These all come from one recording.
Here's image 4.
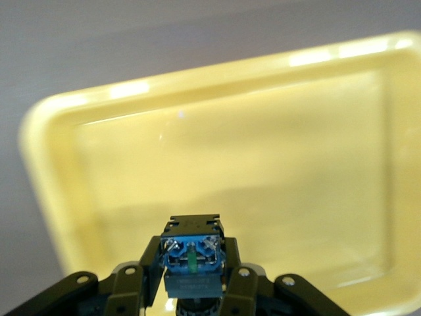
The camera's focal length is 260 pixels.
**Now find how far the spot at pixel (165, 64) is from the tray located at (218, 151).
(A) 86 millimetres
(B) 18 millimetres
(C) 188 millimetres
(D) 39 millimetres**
A

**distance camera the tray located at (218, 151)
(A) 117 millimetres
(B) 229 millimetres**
B

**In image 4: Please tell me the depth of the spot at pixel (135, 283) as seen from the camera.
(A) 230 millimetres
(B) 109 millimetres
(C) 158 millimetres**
B

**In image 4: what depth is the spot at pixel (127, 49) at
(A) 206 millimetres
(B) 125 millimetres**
A

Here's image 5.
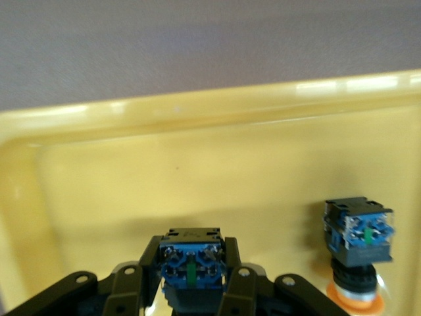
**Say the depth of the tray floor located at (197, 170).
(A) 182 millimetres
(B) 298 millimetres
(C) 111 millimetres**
A

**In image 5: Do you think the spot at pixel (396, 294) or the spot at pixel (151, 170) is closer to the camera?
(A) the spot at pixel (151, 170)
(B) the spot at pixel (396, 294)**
A

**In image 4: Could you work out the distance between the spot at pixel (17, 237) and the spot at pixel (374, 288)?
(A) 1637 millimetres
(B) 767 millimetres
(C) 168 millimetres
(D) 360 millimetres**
D

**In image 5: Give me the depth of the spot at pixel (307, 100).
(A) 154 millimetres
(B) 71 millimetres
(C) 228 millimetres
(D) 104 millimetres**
A

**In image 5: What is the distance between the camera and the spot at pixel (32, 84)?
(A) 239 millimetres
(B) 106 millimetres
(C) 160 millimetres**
C

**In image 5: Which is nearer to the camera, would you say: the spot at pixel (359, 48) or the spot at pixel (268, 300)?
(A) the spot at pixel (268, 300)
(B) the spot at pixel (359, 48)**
A

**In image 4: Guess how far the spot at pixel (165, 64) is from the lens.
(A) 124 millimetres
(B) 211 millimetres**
B

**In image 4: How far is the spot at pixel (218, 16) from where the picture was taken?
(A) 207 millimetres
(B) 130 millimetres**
A

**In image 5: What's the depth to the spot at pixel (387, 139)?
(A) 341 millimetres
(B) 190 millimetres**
B

